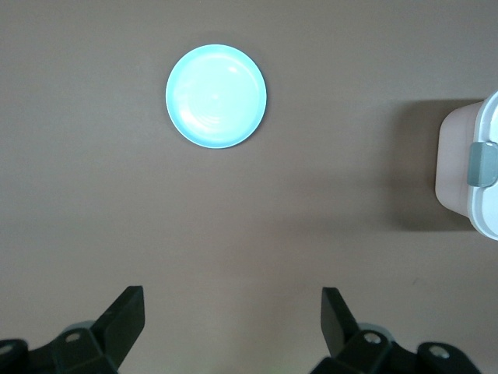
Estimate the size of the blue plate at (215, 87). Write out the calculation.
Physical span ≈ 18.4 cm
Edge pixels: (216, 44), (216, 147)
Span in pixels = 147 - 44 = 103 px
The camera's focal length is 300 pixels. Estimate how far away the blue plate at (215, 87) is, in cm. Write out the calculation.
Depth = focal length × physical span / span in pixels = 300 × 18.4 / 103 = 53.6 cm
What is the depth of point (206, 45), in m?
0.538
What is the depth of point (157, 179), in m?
0.593
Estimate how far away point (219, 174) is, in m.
0.592
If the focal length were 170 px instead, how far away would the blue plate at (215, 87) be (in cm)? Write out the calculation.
Depth = focal length × physical span / span in pixels = 170 × 18.4 / 103 = 30.4 cm
